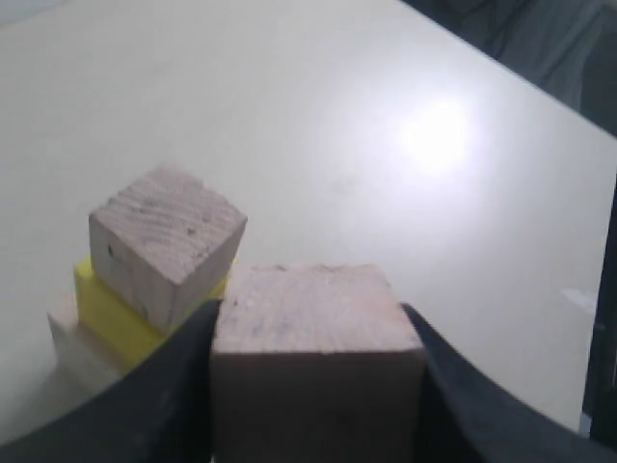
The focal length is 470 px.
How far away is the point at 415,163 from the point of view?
0.591 meters

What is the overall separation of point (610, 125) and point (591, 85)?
0.214 m

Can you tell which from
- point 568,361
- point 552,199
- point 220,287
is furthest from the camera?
point 552,199

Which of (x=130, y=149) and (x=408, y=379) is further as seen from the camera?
(x=130, y=149)

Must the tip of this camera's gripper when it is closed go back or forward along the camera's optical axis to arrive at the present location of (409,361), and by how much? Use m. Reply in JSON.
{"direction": "back", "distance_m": 0.033}

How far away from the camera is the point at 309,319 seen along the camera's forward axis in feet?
0.313

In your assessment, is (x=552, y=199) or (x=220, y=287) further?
(x=552, y=199)

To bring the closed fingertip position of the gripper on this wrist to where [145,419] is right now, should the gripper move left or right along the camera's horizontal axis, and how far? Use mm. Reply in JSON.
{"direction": "left", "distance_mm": 24}

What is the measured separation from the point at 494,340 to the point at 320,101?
342mm

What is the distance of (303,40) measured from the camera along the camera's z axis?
0.677 meters

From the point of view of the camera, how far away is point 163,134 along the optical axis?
49.3 cm

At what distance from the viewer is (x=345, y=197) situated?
52.0 centimetres

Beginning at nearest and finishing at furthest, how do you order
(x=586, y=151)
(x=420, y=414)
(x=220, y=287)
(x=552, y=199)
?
1. (x=420, y=414)
2. (x=220, y=287)
3. (x=552, y=199)
4. (x=586, y=151)

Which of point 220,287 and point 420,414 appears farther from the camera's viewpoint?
point 220,287

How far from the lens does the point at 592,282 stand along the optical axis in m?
0.559

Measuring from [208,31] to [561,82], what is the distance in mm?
1732

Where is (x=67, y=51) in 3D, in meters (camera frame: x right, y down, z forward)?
(-0.259, -0.172, 0.521)

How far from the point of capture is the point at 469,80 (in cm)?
75.3

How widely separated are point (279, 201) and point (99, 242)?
0.935 ft

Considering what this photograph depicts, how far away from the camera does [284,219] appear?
1.564 ft

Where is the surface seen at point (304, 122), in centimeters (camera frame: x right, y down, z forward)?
(-0.3, -10.5, 57.2)

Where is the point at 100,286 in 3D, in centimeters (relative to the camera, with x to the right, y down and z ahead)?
(-10.1, 3.8, 23.5)

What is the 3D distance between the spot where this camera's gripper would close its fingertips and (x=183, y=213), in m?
0.116

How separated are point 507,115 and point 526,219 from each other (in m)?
0.207

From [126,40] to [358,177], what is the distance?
0.314 metres

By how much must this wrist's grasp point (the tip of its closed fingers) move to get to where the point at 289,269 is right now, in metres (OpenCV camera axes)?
(-0.006, -0.017, 0.002)

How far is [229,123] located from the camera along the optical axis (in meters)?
0.533
